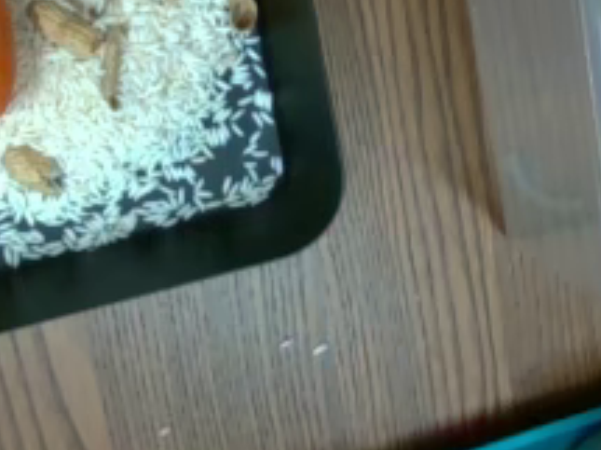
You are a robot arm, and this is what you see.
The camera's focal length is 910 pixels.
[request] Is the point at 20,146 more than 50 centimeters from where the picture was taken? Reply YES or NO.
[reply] NO
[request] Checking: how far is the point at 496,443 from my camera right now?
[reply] 36.6 centimeters, roughly.
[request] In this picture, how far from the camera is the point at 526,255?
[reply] It's 36.5 centimeters away.
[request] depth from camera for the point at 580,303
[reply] It's roughly 37.9 centimeters from the lens.
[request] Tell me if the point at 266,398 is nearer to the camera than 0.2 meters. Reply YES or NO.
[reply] NO
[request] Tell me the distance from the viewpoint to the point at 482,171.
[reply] About 35.4 centimeters from the camera.
